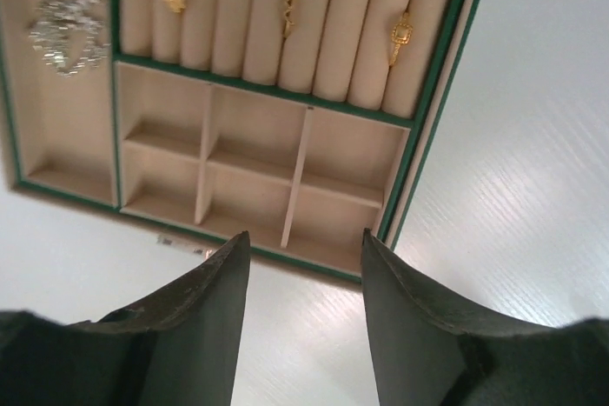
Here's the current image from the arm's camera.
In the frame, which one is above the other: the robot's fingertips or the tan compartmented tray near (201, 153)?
The tan compartmented tray near (201, 153).

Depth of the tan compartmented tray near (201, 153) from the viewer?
Around 201mm.

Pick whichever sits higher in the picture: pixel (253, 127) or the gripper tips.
Pixel (253, 127).

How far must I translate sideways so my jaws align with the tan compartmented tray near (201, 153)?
Left: 56mm.

